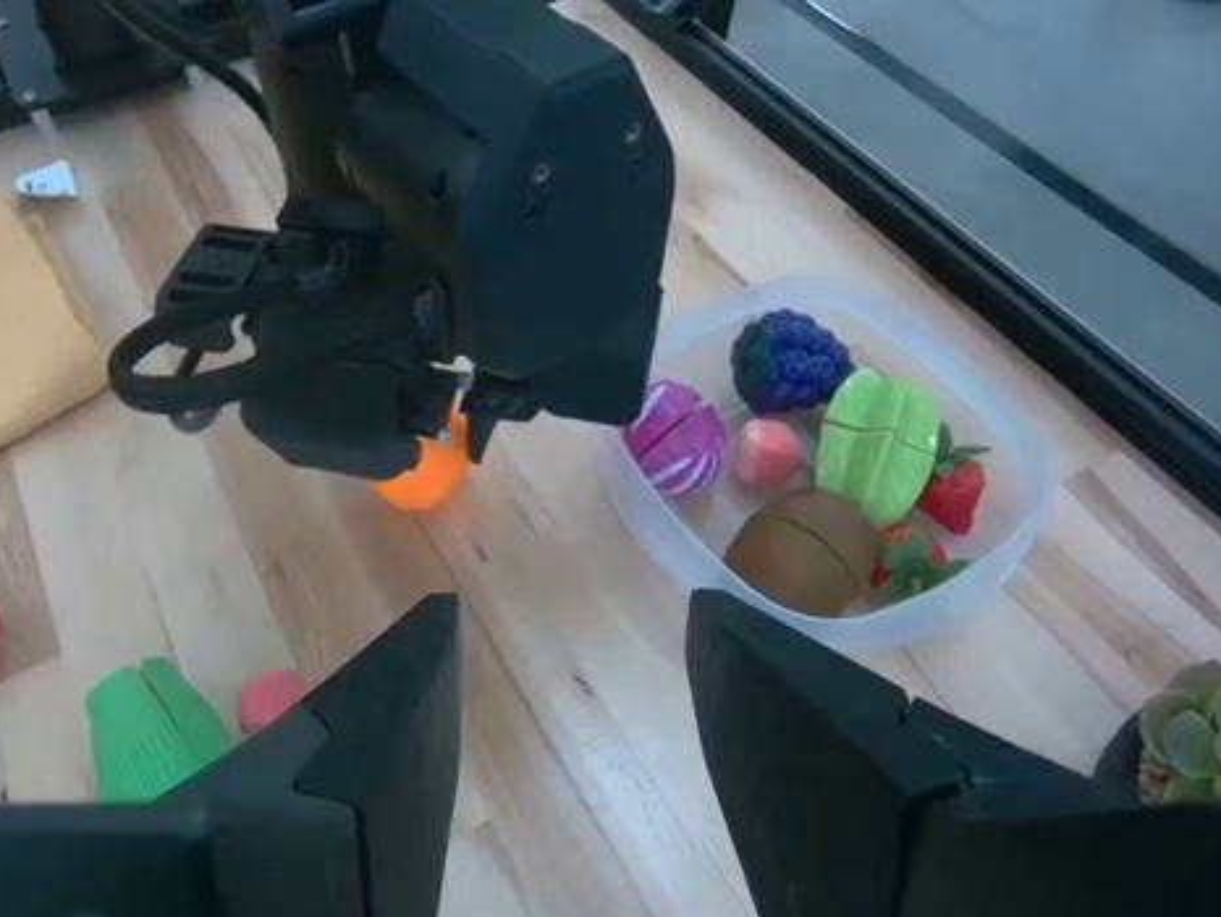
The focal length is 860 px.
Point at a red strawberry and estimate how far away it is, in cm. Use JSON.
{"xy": [949, 499], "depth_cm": 37.1}
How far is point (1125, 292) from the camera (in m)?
1.663
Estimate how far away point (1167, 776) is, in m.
0.269
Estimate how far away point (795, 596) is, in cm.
32.4
